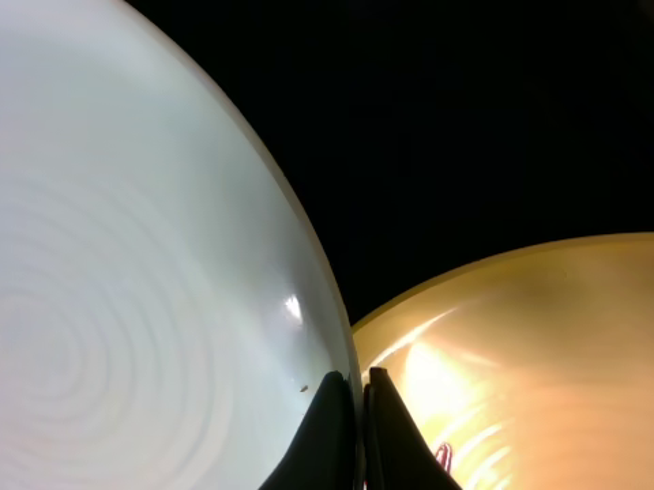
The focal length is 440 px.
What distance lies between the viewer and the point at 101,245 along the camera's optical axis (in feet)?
0.39

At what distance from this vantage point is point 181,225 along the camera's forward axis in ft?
0.36

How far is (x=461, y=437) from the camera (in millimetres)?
124

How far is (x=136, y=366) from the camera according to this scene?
121mm

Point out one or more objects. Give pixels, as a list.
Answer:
- pale yellow plate (594,355)

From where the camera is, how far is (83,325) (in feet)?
0.41

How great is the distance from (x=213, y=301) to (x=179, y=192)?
28mm

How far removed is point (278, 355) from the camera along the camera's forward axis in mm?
111

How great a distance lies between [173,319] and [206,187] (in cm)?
3.6

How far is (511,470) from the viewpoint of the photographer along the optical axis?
125 millimetres

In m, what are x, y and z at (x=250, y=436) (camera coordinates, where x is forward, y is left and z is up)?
(0.119, 0.020, -0.051)

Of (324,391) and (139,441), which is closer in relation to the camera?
(324,391)

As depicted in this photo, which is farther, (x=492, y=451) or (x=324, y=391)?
(x=492, y=451)

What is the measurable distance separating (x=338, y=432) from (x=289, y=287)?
0.150 ft

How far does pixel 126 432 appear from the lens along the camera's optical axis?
125mm

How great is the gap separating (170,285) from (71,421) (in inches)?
2.12

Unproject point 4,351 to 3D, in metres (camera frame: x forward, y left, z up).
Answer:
(0.130, 0.093, -0.031)
